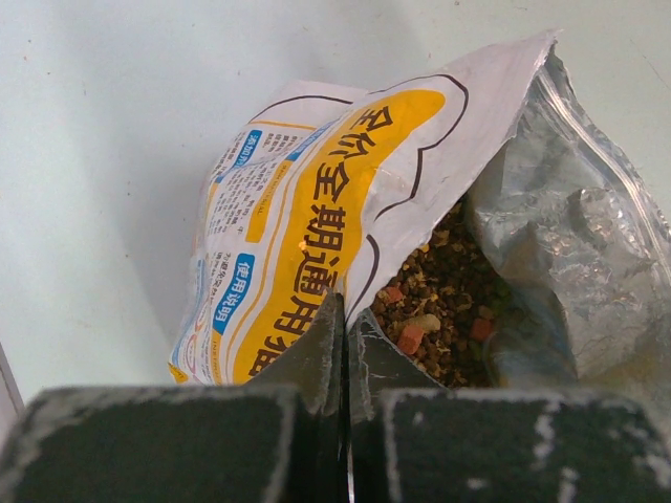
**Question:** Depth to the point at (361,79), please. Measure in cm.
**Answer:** 42.3 centimeters

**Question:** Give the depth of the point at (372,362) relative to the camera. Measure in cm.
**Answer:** 9.0 centimeters

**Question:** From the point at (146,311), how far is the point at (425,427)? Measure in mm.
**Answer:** 436 millimeters

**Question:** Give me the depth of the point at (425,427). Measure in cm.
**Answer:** 3.2 centimeters

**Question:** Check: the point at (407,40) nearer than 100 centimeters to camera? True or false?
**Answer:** true

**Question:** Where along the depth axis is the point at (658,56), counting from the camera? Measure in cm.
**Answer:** 40.0 centimeters

